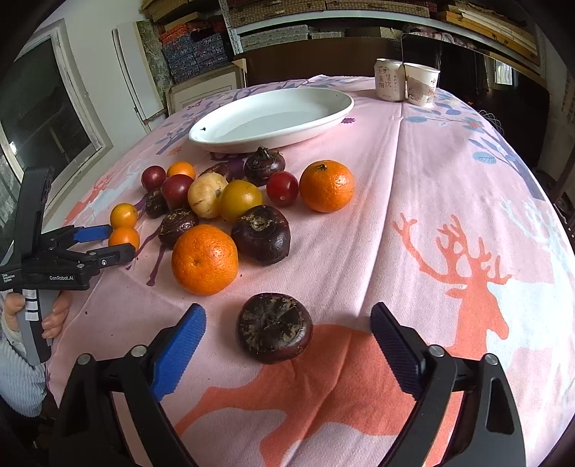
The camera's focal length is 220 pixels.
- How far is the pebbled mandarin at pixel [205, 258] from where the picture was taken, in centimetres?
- 12.7 centimetres
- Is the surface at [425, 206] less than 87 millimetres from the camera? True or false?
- false
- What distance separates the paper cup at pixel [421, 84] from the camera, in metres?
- 0.272 metres
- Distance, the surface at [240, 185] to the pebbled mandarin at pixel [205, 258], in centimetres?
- 7.4 centimetres
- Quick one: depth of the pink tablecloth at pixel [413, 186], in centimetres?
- 17.7 centimetres
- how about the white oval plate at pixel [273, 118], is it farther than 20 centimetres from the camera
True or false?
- true
